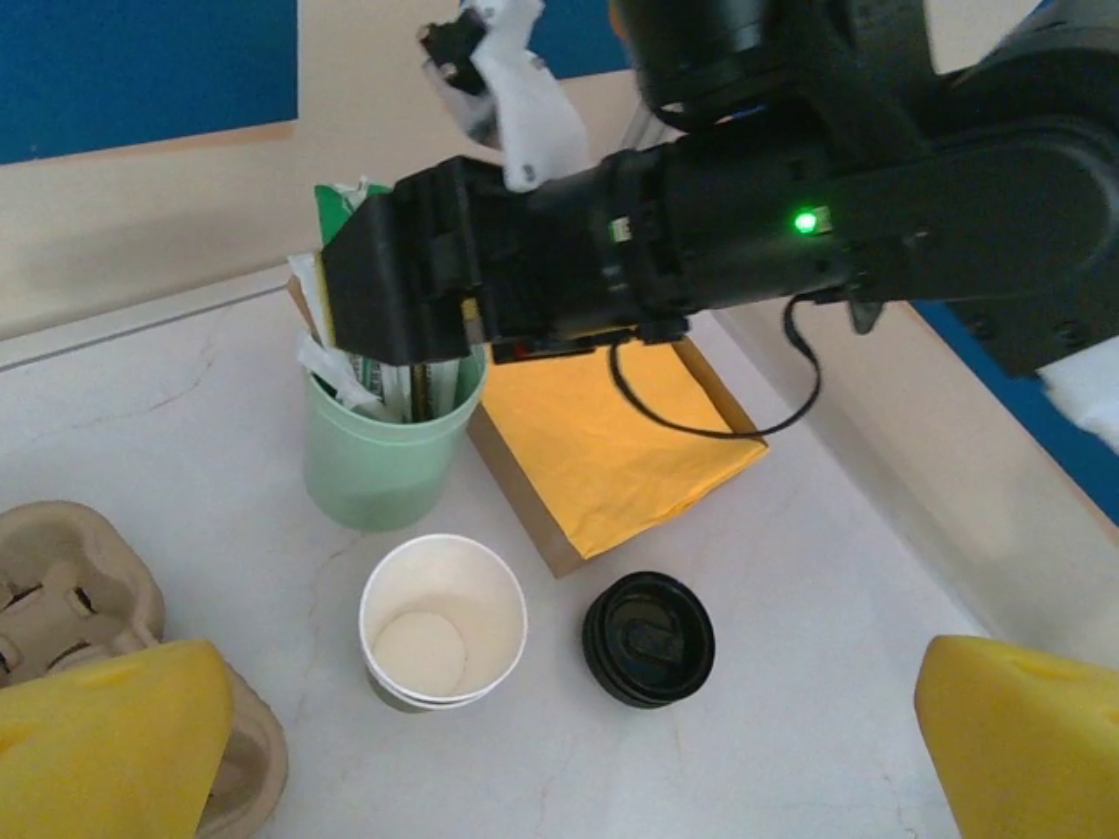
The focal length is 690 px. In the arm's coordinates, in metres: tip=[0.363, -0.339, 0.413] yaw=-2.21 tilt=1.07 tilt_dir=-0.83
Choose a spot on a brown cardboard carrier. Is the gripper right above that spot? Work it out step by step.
Brown cardboard carrier: pixel (79, 595)
Spot straight below the gripper: (361, 831)
Gap right in the picture ≈ -0.177 m
Gap up in the picture ≈ 0.110 m
Picture right, in the arm's axes = (cos(yaw), sin(yaw)) = (cos(-2.21), sin(-2.21)) = (-0.597, -0.803)
Picture up, in the arm's axes = (-sin(yaw), cos(yaw)) = (0.803, -0.597)
Move = gap right × picture right + gap up × picture up = -0.177 × (-0.597, -0.803) + 0.110 × (0.803, -0.597) = (0.194, 0.076) m
Target = tip + move = (0.363, -0.339) + (0.194, 0.076) = (0.557, -0.263) m
Distance to move = √(0.194² + 0.076²) = 0.208 m
Lined up (within 0.02 m)? 0.208 ≥ 0.02, so no
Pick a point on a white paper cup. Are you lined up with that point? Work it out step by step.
White paper cup: pixel (444, 616)
Spot straight below the gripper: (361, 831)
Gap right in the picture ≈ 0.034 m
Gap up in the picture ≈ 0.124 m
Picture right, in the arm's axes = (cos(yaw), sin(yaw)) = (cos(-2.21), sin(-2.21)) = (-0.597, -0.803)
Picture up, in the arm's axes = (-sin(yaw), cos(yaw)) = (0.803, -0.597)
Move = gap right × picture right + gap up × picture up = 0.034 × (-0.597, -0.803) + 0.124 × (0.803, -0.597) = (0.079, -0.101) m
Target = tip + move = (0.363, -0.339) + (0.079, -0.101) = (0.442, -0.440) m
Distance to move = √(0.079² + (-0.101)²) = 0.128 m
Lined up (within 0.02 m)? 0.128 ≥ 0.02, so no
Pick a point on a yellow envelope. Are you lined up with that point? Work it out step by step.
Yellow envelope: pixel (612, 472)
Spot straight below the gripper: (361, 831)
Gap right in the picture ≈ 0.151 m
Gap up in the picture ≈ 0.242 m
Picture right, in the arm's axes = (cos(yaw), sin(yaw)) = (cos(-2.21), sin(-2.21)) = (-0.597, -0.803)
Picture up, in the arm's axes = (-sin(yaw), cos(yaw)) = (0.803, -0.597)
Move = gap right × picture right + gap up × picture up = 0.151 × (-0.597, -0.803) + 0.242 × (0.803, -0.597) = (0.104, -0.266) m
Target = tip + move = (0.363, -0.339) + (0.104, -0.266) = (0.467, -0.605) m
Distance to move = √(0.104² + (-0.266)²) = 0.286 m
Lined up (within 0.02 m)? 0.286 ≥ 0.02, so no
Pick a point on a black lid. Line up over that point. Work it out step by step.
Black lid: pixel (647, 630)
Spot straight below the gripper: (361, 831)
Gap right in the picture ≈ 0.177 m
Gap up in the picture ≈ 0.125 m
Picture right, in the arm's axes = (cos(yaw), sin(yaw)) = (cos(-2.21), sin(-2.21)) = (-0.597, -0.803)
Picture up, in the arm's axes = (-sin(yaw), cos(yaw)) = (0.803, -0.597)
Move = gap right × picture right + gap up × picture up = 0.177 × (-0.597, -0.803) + 0.125 × (0.803, -0.597) = (-0.005, -0.217) m
Target = tip + move = (0.363, -0.339) + (-0.005, -0.217) = (0.358, -0.556) m
Distance to move = √((-0.005)² + (-0.217)²) = 0.217 m
Lined up before the move (within 0.02 m)? 0.217 ≥ 0.02, so no
